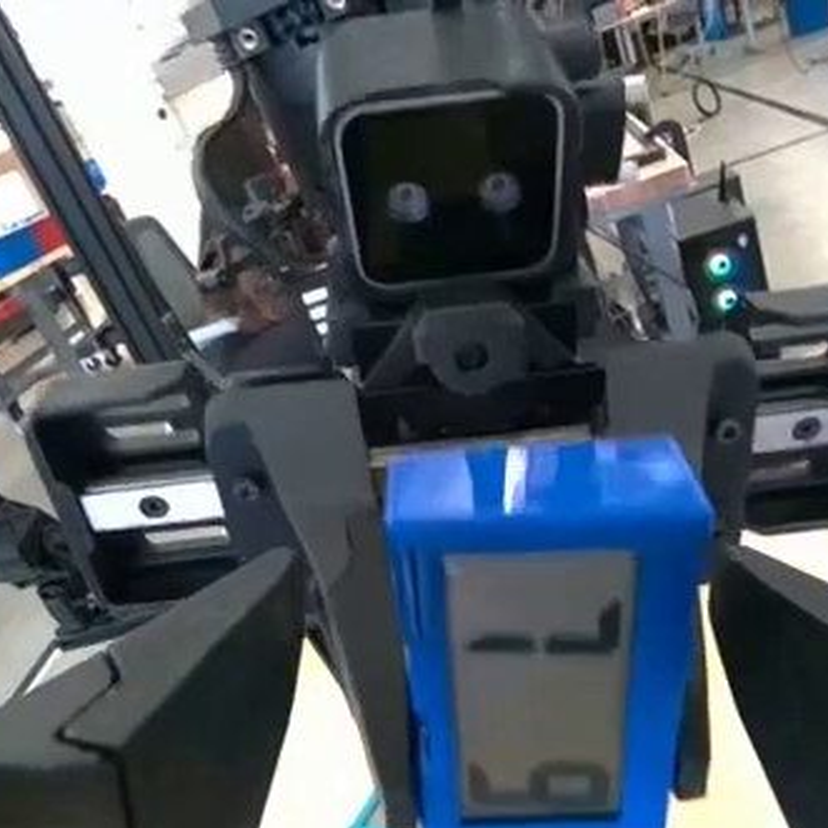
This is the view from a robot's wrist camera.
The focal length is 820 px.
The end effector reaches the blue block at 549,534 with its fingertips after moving 0.1 cm to the right, 1.7 cm up and 1.9 cm back.
